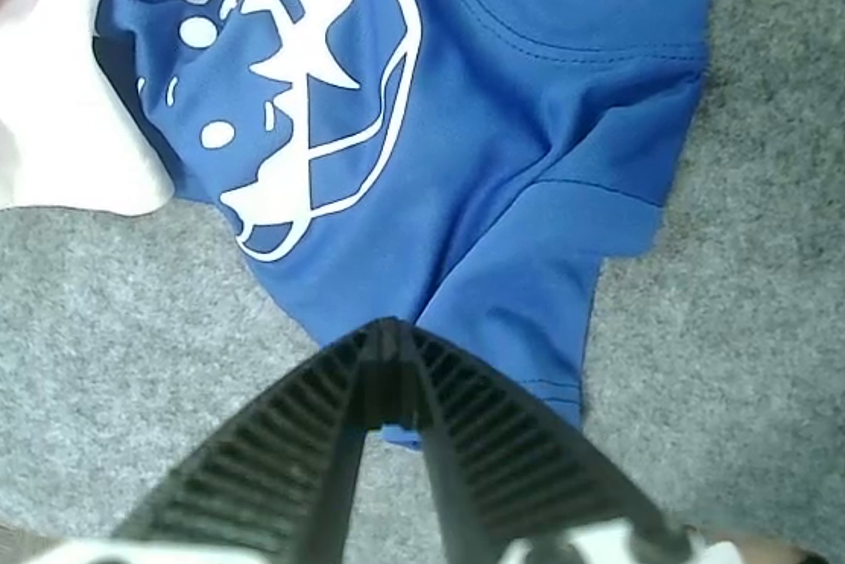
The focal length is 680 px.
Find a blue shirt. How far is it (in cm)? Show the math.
Position in the image: (517, 131)
Opposite edges: (106, 78), (679, 151)
Apparent size = √((679 - 106)² + (151 - 78)²) = 578 px
True size ≈ 18.6 cm
Depth = focal length · true size / apparent size = 680 · 18.6 / 578 = 21.9 cm
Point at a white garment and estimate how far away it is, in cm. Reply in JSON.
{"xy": [44, 82], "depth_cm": 21.9}
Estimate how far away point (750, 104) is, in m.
0.227
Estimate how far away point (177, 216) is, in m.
0.262
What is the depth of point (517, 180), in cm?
22.2
